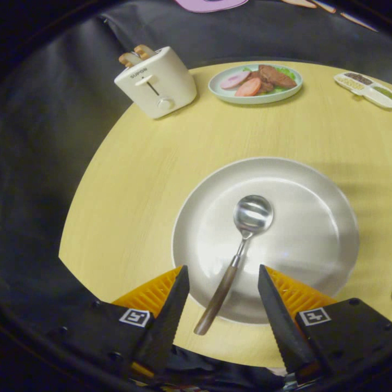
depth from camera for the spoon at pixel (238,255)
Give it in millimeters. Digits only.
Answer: 178
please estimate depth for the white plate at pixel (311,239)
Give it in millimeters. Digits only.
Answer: 154
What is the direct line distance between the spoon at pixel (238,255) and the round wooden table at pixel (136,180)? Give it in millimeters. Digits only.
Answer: 233
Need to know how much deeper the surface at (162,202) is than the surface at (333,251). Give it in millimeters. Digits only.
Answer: 136
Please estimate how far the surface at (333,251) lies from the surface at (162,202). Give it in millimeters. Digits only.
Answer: 241
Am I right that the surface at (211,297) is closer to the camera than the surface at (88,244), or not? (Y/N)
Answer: Y
